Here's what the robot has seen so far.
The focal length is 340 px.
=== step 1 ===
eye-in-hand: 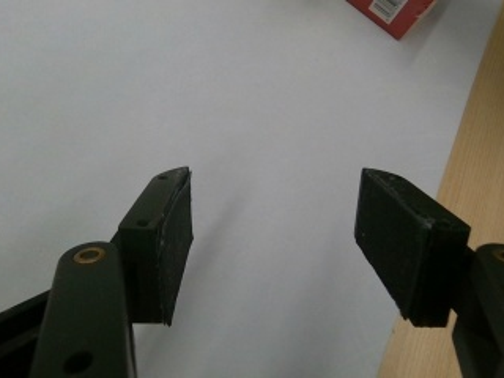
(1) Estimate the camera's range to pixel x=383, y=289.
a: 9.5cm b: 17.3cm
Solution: b
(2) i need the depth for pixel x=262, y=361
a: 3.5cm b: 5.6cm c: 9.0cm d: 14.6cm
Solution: d
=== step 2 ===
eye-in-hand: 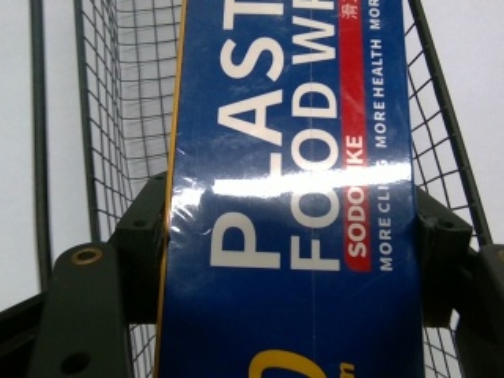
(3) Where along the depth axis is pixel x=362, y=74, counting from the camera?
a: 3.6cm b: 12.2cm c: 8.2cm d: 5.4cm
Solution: c
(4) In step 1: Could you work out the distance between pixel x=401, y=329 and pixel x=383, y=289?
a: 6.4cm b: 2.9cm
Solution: b
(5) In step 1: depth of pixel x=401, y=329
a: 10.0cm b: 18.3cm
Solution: b
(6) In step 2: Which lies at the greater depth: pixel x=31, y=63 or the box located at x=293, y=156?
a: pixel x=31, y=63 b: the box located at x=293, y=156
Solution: a
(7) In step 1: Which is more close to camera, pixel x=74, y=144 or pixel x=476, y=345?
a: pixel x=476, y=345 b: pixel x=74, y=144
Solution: a
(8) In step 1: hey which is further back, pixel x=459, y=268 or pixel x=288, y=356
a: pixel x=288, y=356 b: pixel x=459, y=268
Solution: a
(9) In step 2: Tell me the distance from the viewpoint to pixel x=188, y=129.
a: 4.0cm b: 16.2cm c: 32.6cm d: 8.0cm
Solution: d
